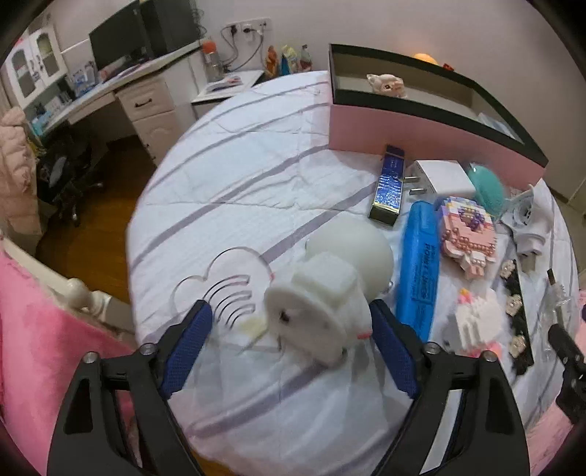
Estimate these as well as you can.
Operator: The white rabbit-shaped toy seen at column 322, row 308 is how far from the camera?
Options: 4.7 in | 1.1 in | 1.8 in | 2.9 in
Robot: 2.9 in
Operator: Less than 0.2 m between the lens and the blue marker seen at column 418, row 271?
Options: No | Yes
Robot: Yes
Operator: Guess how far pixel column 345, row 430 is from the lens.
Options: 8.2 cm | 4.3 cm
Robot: 8.2 cm
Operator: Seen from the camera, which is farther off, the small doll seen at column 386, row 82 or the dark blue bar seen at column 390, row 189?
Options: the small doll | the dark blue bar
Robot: the small doll
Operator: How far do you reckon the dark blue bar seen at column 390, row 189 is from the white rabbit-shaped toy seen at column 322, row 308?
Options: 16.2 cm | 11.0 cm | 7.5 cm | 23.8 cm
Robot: 11.0 cm
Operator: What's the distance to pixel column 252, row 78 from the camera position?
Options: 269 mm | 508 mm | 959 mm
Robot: 959 mm
